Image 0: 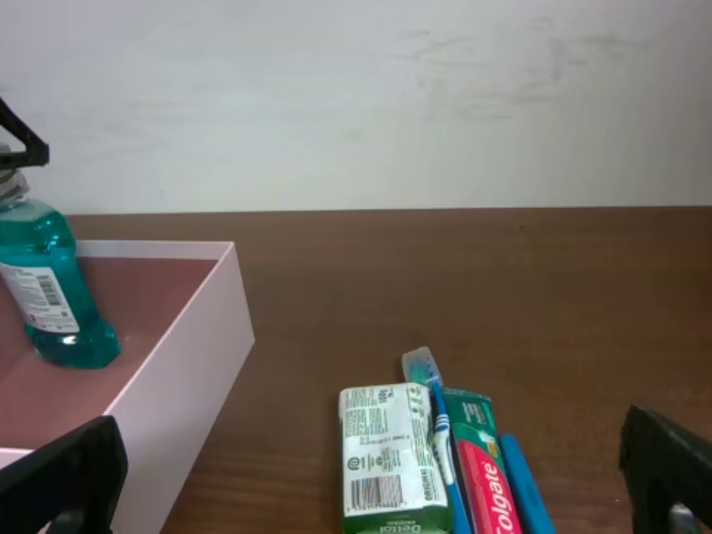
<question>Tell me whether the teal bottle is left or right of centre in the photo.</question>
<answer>left</answer>
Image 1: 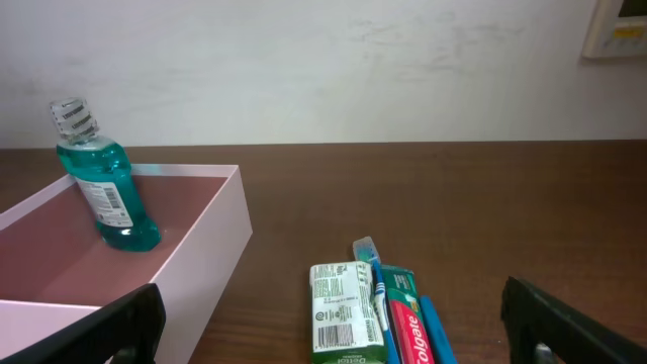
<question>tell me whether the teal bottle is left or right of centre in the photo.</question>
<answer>left</answer>
